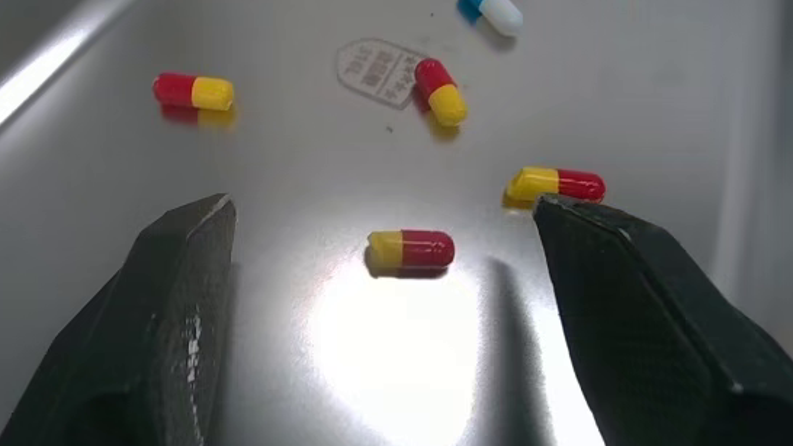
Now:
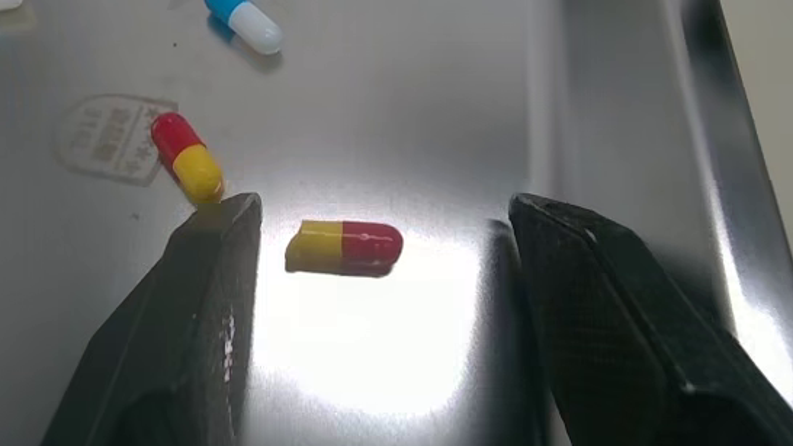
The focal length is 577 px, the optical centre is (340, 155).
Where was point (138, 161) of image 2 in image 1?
[395, 92]
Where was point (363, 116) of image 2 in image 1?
[581, 98]
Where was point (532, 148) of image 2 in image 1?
[730, 151]
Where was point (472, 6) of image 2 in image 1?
[689, 32]
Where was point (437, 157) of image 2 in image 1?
[641, 142]
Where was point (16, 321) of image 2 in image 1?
[299, 178]
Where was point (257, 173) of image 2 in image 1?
[488, 120]
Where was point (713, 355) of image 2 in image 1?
on the gripper
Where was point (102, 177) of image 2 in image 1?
[368, 97]
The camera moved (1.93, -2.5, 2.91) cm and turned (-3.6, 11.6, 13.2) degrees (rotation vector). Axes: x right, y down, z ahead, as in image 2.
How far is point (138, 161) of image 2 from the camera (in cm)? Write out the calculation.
In image 1: (395, 92)
Lens distortion: small
Corrected for the turn = (395, 92) rotated by (3.6, -11.6, -13.2) degrees = (258, 57)
Shift in x = 258 − 138 = 120 px
Pixels from centre = 258 − 340 = -82 px
Depth = (focal length × move right − pixels from centre × move ahead) / shift = (577 × 1.93 − (-82) × 2.91) / 120 = (1113.61 − (-238.62)) / 120 = 1352.23 / 120 = 11.3 cm
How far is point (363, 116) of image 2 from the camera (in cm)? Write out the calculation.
In image 1: (581, 98)
Lens distortion: small
Corrected for the turn = (581, 98) rotated by (3.6, -11.6, -13.2) degrees = (434, 27)
Shift in y = 27 − 116 = -89 px
Pixels from centre = 27 − 155 = -128 px
Depth = (focal length × move down − pixels from centre × move ahead) / shift = (577 × (-2.5) − (-128) × 2.91) / (-89) = (-1442.5 − (-372.48)) / (-89) = -1070.02 / (-89) = 12.0 cm
